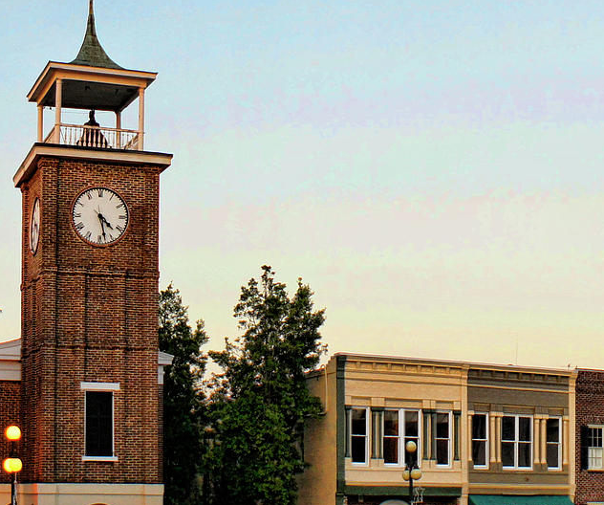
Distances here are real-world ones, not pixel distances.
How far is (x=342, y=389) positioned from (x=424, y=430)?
4.06 meters

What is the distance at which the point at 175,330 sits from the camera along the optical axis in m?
52.8

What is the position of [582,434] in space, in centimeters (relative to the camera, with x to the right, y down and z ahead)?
(1179, 765, 5457)

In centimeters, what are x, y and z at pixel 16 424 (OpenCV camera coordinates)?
(-957, 575, 4394)

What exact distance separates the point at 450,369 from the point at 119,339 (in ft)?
50.1

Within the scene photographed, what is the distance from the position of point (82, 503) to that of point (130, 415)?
313cm

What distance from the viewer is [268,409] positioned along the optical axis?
48589mm

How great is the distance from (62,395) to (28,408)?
225cm

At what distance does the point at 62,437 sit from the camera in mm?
41247

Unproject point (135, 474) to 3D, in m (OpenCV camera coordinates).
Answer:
(-5.36, 7.14, 42.03)

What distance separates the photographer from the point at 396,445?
5076cm

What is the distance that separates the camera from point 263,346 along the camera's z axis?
4984cm

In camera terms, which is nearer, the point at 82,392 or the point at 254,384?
the point at 82,392

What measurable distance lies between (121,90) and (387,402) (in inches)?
627

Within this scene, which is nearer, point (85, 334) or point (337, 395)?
point (85, 334)

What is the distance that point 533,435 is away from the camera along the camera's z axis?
53.6m

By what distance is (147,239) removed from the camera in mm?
43238

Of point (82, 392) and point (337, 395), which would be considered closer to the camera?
point (82, 392)

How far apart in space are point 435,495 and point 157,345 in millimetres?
14543

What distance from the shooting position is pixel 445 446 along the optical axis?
51.6 m

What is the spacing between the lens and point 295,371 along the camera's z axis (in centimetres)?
5071
